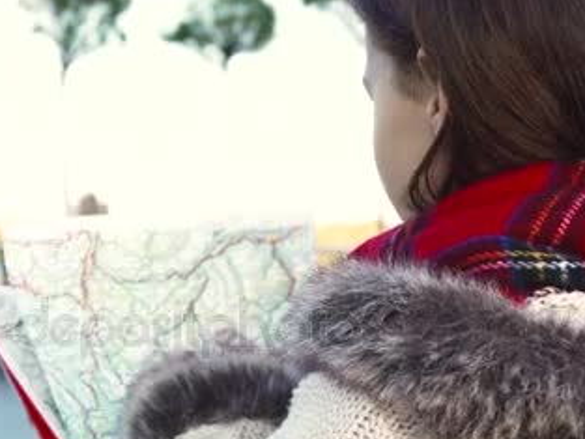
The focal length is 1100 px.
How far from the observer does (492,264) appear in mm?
765

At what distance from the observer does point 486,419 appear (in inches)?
27.7

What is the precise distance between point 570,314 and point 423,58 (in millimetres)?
221

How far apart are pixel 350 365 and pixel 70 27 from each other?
9421 mm

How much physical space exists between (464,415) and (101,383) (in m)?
0.48

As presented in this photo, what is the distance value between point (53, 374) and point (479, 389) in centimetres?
48

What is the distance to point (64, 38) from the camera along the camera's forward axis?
9731 millimetres

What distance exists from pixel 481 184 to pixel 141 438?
15.5 inches

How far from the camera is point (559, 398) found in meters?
0.70

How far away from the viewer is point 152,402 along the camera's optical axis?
975 mm

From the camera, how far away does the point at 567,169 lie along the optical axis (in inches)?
30.9

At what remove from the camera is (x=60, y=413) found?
1047mm

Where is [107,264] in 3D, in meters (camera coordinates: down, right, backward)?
(0.04, -0.18, -1.05)

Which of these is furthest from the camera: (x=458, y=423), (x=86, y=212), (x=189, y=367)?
(x=86, y=212)

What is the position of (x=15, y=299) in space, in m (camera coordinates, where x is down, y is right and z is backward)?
(0.08, -0.27, -1.07)

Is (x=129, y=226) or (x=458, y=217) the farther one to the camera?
(x=129, y=226)

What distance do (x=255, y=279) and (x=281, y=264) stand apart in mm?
31

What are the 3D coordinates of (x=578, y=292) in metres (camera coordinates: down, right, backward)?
(0.05, 0.19, -0.76)

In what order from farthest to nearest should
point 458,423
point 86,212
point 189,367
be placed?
point 86,212 → point 189,367 → point 458,423

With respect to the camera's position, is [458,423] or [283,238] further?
[283,238]

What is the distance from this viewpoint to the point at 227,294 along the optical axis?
3.60 ft

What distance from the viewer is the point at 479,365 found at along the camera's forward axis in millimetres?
712

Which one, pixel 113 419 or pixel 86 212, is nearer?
pixel 113 419
